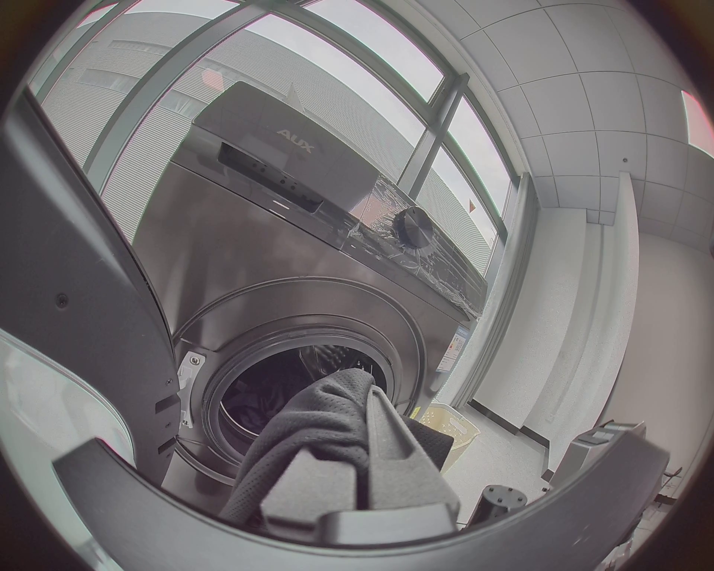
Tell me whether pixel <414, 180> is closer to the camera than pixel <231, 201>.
Nope
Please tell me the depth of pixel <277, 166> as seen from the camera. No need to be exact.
16 centimetres
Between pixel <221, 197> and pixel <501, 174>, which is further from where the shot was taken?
Pixel <501, 174>
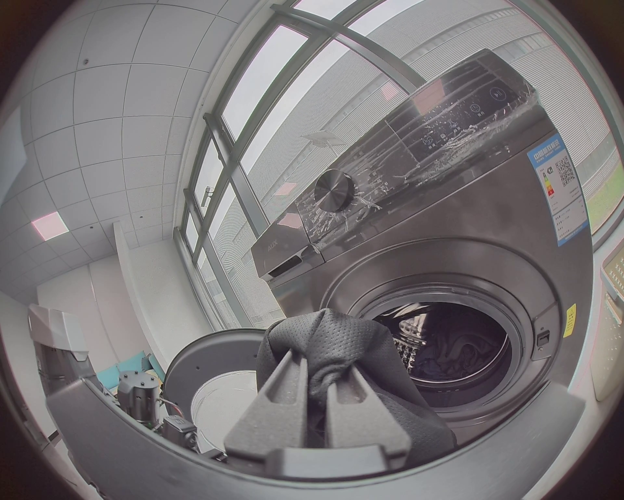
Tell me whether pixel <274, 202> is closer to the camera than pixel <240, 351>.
Nope
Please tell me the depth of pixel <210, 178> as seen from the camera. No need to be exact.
199 centimetres
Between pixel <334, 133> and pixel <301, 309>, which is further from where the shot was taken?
Pixel <334, 133>
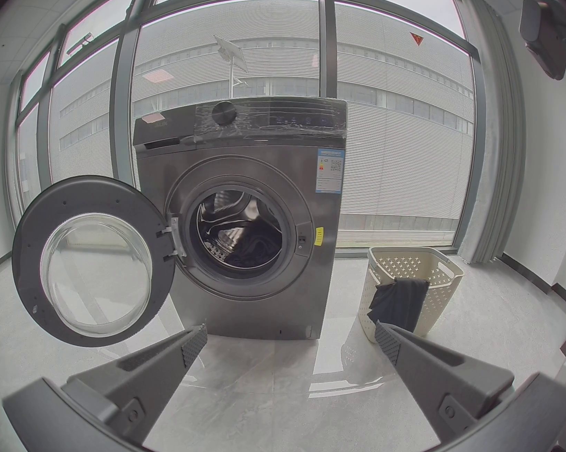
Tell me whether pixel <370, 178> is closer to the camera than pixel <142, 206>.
Nope
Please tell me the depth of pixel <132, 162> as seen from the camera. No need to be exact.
112 centimetres
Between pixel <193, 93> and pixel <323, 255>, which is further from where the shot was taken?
Pixel <193, 93>
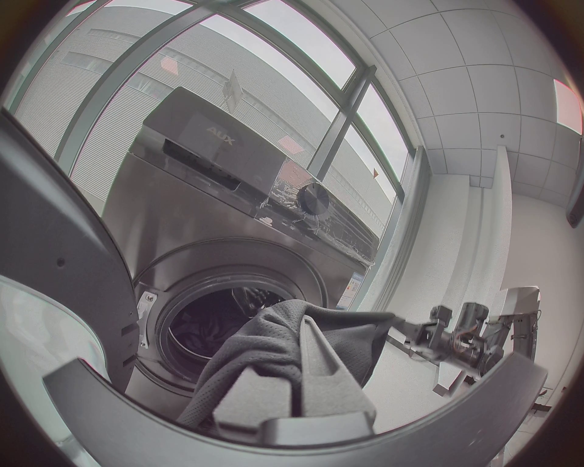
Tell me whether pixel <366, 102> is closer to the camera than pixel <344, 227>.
Nope
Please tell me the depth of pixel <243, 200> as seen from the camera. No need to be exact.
23 centimetres
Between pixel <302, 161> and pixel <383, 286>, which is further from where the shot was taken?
Pixel <383, 286>
